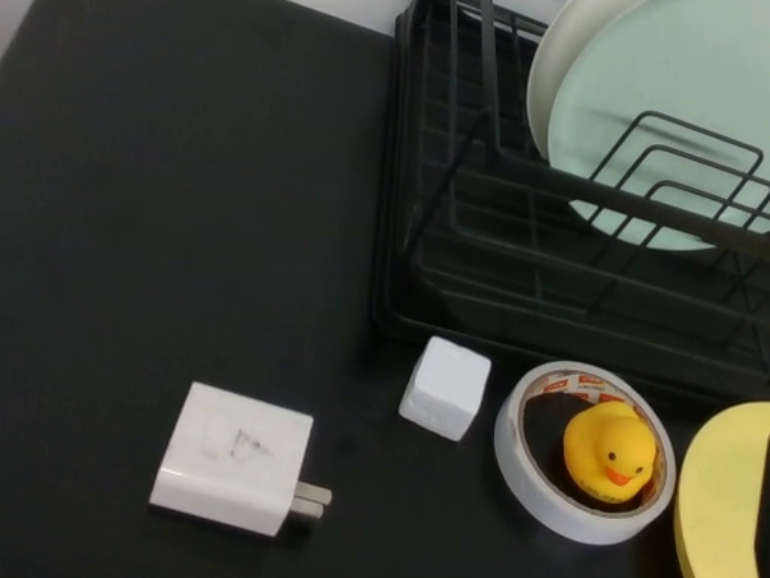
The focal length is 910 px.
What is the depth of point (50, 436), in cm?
37.4
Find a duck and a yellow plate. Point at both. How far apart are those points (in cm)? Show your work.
Duck: at (608, 442), depth ≈ 44.5 cm
Yellow plate: at (719, 498), depth ≈ 48.7 cm
Offset across the image ≈ 7.4 cm
Depth offset = 48.7 - 44.5 = 4.2 cm
Distance = sqrt(offset across the image^2 + depth offset^2) = sqrt(7.4^2 + 4.2^2) = 8.5 cm
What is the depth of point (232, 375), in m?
0.43
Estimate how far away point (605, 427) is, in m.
0.45
